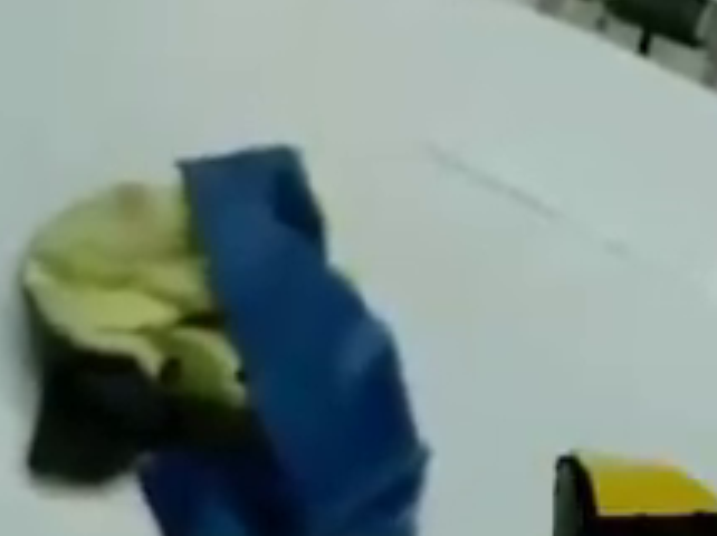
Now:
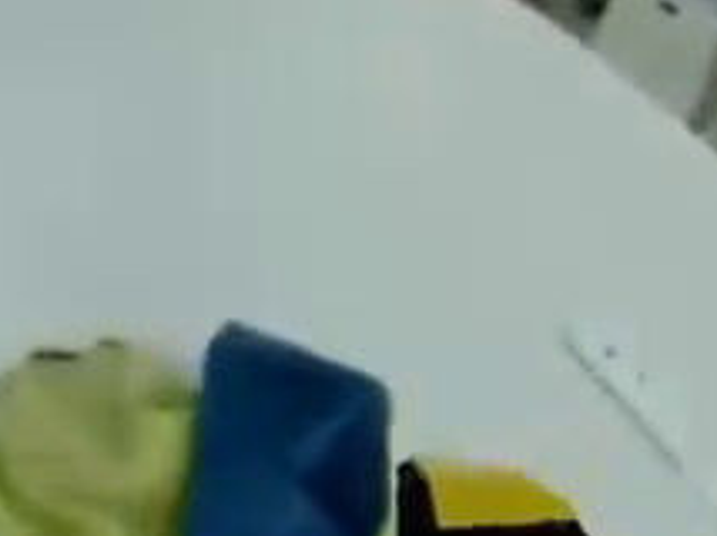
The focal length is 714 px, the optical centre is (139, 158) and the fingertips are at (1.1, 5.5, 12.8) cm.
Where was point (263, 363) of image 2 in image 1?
[211, 161]
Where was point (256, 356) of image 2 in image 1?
[206, 161]
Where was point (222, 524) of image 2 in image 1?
[225, 233]
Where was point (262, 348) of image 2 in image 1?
[208, 159]
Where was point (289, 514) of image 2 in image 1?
[266, 224]
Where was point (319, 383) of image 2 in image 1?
[252, 157]
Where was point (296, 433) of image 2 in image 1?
[250, 179]
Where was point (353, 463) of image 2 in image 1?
[292, 194]
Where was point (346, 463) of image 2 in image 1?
[288, 194]
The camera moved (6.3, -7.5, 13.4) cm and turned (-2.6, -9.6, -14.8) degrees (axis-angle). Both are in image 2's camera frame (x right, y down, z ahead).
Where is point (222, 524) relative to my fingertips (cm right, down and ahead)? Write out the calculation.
Match in image 1: (225, 233)
Lens distortion: too large to triangulate
Depth by eye ≈ 19.6 cm
Right of the camera ≈ 2.5 cm
Down from the camera ≈ 11.1 cm
Offset = (right, down, depth) - fingertips = (2.5, 11.1, 19.6) - (1.1, 5.5, 12.8) = (1.4, 5.6, 6.8) cm
Between the fingers? no
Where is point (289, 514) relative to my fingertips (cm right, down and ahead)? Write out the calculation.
Match in image 1: (266, 224)
Lens distortion: too large to triangulate
Depth by eye ≈ 20.2 cm
Right of the camera ≈ 4.8 cm
Down from the camera ≈ 11.2 cm
Offset = (right, down, depth) - fingertips = (4.8, 11.2, 20.2) - (1.1, 5.5, 12.8) = (3.7, 5.7, 7.4) cm
Between the fingers? no
